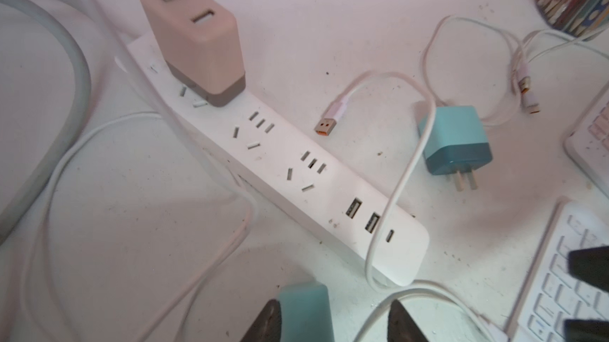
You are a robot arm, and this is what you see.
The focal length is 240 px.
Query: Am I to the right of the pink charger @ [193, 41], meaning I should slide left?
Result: yes
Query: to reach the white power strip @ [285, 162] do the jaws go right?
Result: no
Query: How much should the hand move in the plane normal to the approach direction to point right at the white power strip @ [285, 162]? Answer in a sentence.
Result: To center the white power strip @ [285, 162] on the tool axis, the gripper moves 2.9cm left and 3.1cm up.
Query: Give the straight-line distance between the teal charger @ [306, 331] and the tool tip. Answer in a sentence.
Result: The straight-line distance between the gripper tips and the teal charger @ [306, 331] is 2.4cm.
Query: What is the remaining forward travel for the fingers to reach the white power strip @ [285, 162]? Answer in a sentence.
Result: Ignoring sideways offset, the white power strip @ [285, 162] is ahead of the fingertips along the approach axis by 7.3cm.
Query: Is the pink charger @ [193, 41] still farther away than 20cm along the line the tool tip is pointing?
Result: no
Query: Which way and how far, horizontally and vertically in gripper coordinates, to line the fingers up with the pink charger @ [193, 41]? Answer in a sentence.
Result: To center the pink charger @ [193, 41] on the tool axis, the gripper moves 6.5cm left and 9.2cm up.
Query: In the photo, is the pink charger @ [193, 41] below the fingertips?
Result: No.
